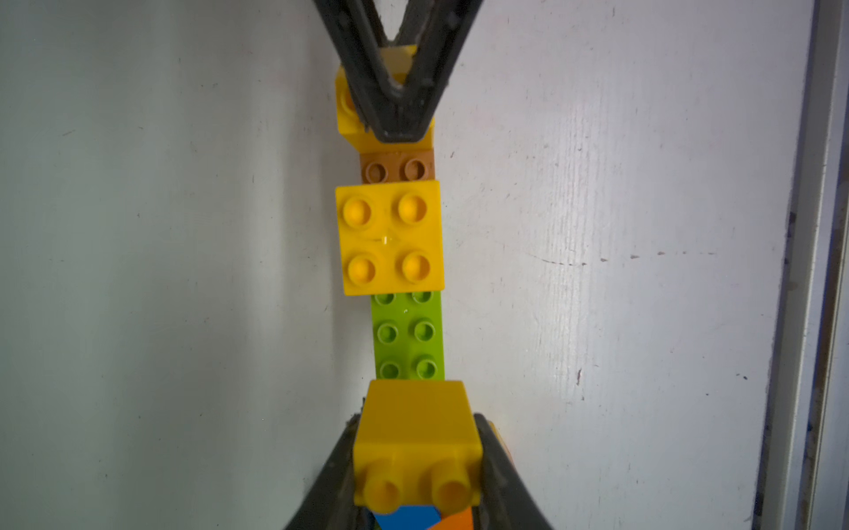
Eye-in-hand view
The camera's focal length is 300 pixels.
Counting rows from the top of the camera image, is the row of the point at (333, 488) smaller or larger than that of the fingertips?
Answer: Larger.
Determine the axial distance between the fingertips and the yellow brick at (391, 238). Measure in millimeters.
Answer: 29 mm.
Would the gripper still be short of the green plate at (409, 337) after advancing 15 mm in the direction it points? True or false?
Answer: True.
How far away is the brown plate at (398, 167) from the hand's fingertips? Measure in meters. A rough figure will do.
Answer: 0.08 m.
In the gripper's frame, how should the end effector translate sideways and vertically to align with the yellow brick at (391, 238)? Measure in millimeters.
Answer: Left 9 mm / up 50 mm.
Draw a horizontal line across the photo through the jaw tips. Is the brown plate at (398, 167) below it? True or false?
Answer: False.
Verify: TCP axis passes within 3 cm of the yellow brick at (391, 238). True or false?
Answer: False.
